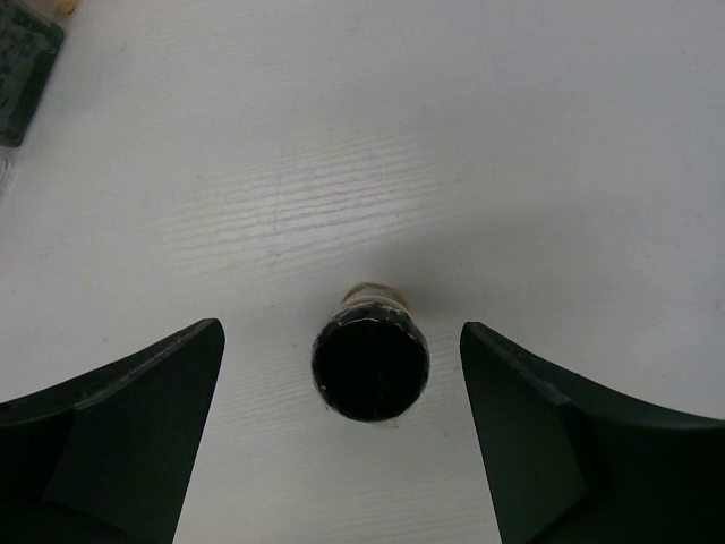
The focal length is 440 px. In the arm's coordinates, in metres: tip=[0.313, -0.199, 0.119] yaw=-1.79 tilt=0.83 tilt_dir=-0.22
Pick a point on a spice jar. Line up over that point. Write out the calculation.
Spice jar: at (372, 370)
Going straight down, the gripper lands at: (340, 329)
Offset right in the image ~ 0.011 m
Offset up in the image ~ -0.013 m
Image right, in the arm's axes = (cos(yaw), sin(yaw)) = (cos(-1.79), sin(-1.79)) = (-0.217, -0.976)
Image up, in the arm's axes = (-sin(yaw), cos(yaw)) = (0.976, -0.217)
Move = offset right * image right + offset up * image up = 0.011 * (-0.217, -0.976) + (-0.013) * (0.976, -0.217) = (-0.015, -0.008) m
Target = tip + move = (0.313, -0.199) + (-0.015, -0.008) = (0.298, -0.207) m
Distance to move = sqrt((-0.015)**2 + (-0.008)**2) = 0.017 m
Lined up before the move (within 0.02 m)? 0.017 < 0.02, so yes
